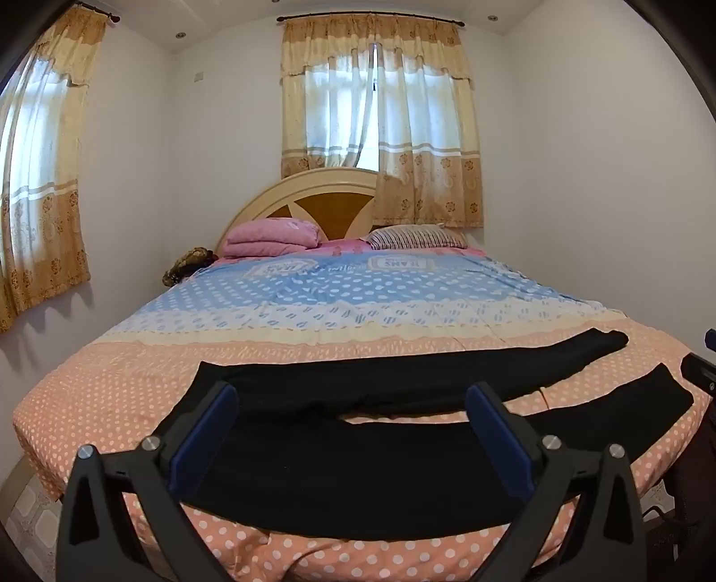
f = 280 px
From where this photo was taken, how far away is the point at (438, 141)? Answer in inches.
66.9 in
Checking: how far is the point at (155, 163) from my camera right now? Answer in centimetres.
162.1 cm
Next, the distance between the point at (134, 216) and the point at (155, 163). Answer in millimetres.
540 mm
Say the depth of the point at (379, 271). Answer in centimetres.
110.1 cm
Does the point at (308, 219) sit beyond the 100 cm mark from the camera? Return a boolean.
true
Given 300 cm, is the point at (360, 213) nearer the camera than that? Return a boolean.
true
